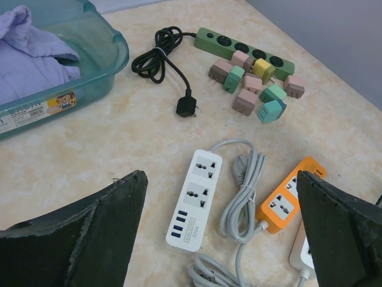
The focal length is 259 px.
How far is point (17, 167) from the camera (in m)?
0.37
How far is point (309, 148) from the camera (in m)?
0.54
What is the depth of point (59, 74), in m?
0.42
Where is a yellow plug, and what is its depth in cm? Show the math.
Location: (264, 68)
Opposite edges: (255, 62), (270, 76)
Span in the image = √((270 − 255)² + (76 − 62)²) = 21 px
Real span ≈ 4.8 cm
Distance = focal length × real span ÷ span in the image = 259 × 4.8 ÷ 21 = 59.2 cm
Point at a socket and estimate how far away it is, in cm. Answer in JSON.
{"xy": [244, 51], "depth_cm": 61.0}
